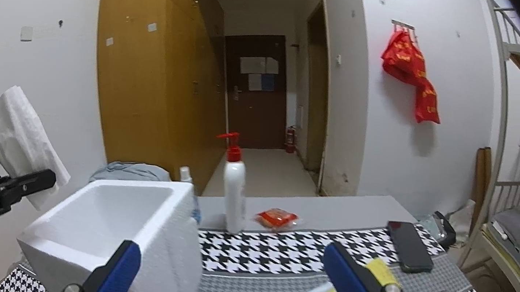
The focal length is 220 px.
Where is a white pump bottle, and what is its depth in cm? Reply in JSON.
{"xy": [234, 196], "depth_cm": 41.8}
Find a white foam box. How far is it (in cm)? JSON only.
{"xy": [114, 233], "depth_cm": 32.2}
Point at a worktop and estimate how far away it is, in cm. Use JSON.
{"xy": [267, 258], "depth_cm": 37.6}
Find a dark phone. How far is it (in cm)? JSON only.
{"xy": [409, 251], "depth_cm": 31.5}
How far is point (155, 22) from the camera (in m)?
1.158
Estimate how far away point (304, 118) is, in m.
2.948
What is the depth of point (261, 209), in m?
0.533
